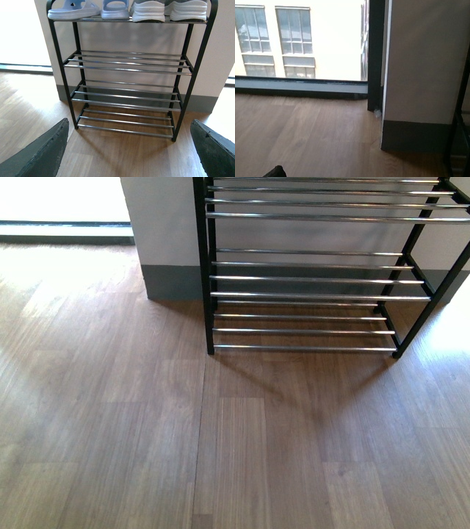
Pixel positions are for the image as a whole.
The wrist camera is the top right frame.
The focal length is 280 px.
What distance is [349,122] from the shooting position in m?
1.02

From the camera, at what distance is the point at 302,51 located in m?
1.29

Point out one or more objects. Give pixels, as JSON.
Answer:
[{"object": "large window", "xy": [282, 11]}]

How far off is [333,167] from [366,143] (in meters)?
0.15

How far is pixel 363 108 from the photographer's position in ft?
3.66

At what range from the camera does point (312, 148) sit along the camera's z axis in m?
0.89

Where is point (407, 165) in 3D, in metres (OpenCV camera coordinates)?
(0.164, 0.228, 0.795)

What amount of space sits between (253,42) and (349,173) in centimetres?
81.4

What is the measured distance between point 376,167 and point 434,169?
6.76 inches

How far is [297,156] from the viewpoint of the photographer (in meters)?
0.85

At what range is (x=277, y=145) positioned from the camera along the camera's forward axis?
0.91 meters

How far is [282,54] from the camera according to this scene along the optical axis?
130.7 centimetres

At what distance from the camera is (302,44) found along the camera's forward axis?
127.6 cm

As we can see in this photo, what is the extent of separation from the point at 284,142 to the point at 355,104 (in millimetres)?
344

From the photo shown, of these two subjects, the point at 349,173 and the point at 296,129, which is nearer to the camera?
the point at 349,173

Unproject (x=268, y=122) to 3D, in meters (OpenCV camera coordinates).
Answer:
(-0.314, 0.128, 1.041)
